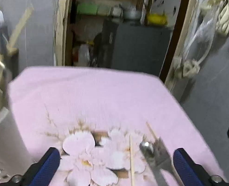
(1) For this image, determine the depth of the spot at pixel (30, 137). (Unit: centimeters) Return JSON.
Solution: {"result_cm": 19.8}
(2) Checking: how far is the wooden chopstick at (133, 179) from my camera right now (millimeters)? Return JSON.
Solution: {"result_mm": 170}
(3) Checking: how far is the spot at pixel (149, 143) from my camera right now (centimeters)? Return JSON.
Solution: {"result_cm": 23.6}
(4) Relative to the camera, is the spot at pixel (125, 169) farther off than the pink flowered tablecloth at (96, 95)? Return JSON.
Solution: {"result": false}
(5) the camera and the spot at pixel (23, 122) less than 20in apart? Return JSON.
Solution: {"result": true}
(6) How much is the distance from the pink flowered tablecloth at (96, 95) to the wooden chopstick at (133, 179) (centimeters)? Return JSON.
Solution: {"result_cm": 20.3}
